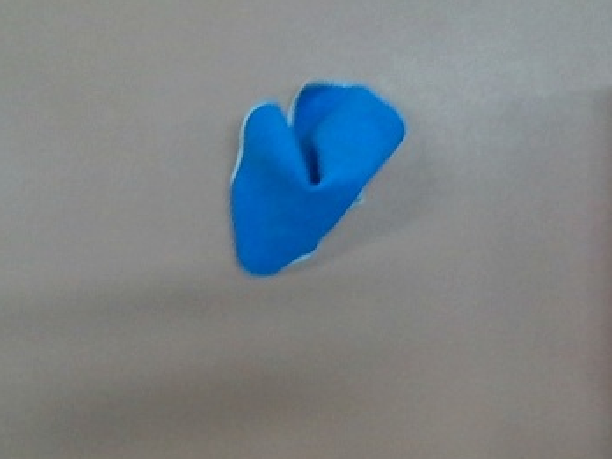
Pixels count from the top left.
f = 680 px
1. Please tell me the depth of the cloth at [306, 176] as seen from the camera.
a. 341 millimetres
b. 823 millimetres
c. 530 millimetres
c.
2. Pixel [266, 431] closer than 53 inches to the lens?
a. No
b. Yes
b.
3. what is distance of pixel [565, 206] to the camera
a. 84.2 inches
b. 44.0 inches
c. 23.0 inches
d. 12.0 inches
c.
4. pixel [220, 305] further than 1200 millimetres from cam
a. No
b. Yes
a.
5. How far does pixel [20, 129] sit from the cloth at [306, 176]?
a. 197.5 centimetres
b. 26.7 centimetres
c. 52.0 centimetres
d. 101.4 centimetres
b.
